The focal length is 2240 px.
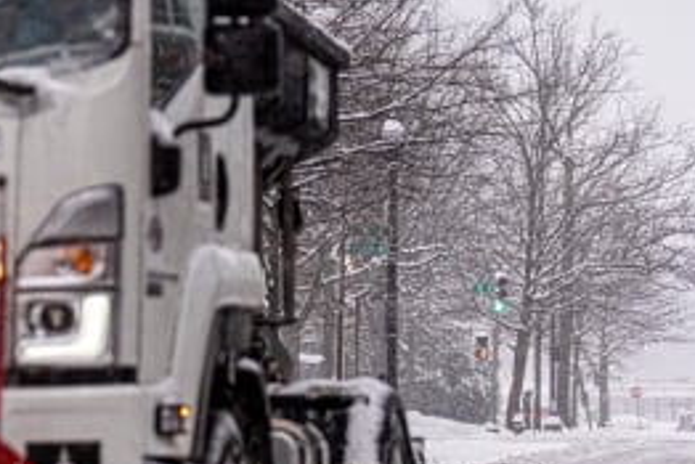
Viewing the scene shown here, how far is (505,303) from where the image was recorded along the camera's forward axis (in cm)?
5019

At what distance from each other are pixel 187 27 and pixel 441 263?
150ft

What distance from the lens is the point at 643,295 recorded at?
63.1 meters

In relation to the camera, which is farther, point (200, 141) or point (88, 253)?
point (200, 141)

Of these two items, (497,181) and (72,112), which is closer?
(72,112)

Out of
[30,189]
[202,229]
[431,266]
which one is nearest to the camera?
[30,189]

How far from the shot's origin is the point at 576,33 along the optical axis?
6079cm

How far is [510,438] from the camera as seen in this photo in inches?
2212

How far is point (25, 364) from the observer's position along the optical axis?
6317 mm

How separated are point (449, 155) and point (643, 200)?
23.3 metres

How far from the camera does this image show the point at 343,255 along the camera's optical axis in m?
36.2

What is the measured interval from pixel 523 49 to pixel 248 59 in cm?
5332

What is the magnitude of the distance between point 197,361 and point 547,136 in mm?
52738

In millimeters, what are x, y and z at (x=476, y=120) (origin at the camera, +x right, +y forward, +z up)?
(2002, 35244, 1736)

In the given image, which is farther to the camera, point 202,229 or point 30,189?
point 202,229

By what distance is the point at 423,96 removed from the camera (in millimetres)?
28694

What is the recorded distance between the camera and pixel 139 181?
22.0 feet

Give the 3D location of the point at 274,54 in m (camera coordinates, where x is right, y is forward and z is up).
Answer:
(-0.24, 7.23, 0.57)

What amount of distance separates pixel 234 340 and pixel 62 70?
164 cm

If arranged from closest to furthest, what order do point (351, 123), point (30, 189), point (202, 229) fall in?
point (30, 189) → point (202, 229) → point (351, 123)

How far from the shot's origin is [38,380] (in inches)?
249

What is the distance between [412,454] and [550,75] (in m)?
49.3

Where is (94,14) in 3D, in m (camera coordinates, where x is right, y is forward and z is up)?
(-0.77, 6.78, 0.66)
